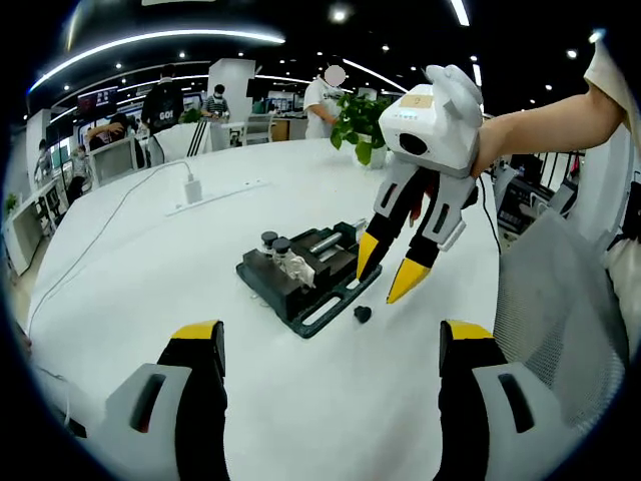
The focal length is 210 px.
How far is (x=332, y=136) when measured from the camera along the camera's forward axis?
0.745 meters

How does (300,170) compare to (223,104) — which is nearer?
(300,170)

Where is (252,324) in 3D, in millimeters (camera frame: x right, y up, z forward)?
(-78, -93, 196)

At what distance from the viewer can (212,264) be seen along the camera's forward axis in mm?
265

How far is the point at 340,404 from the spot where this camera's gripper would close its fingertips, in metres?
0.085

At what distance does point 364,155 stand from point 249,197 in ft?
1.486

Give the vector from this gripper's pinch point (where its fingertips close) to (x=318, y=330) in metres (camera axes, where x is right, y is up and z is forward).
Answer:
(-0.012, -0.039, 0.083)

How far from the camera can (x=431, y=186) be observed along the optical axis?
7.58 inches

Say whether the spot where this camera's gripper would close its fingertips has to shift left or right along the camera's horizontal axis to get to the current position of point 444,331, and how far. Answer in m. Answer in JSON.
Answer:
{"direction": "right", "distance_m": 0.061}

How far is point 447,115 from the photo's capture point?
0.354 feet

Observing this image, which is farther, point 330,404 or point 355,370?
point 355,370

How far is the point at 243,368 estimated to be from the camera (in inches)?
5.99

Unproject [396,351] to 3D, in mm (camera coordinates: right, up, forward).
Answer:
(68, -118, 182)

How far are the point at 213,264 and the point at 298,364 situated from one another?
18.3cm

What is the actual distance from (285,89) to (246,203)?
5.775 m

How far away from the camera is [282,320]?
0.668ft

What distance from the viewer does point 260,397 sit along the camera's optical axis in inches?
5.16

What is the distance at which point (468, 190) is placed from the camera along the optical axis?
14.3 cm

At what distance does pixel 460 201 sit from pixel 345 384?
182mm

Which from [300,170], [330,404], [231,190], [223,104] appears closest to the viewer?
[330,404]

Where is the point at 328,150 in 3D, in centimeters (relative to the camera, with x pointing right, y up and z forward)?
(0.1, 42.9, 104.2)

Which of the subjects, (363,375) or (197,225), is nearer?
(363,375)

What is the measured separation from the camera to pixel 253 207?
0.421 m

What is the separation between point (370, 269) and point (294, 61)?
612.4 centimetres

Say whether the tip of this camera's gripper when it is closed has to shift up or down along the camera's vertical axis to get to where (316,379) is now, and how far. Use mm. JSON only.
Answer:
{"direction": "down", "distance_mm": 68}

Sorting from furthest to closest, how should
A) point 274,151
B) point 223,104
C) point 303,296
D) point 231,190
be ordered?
point 223,104
point 274,151
point 231,190
point 303,296
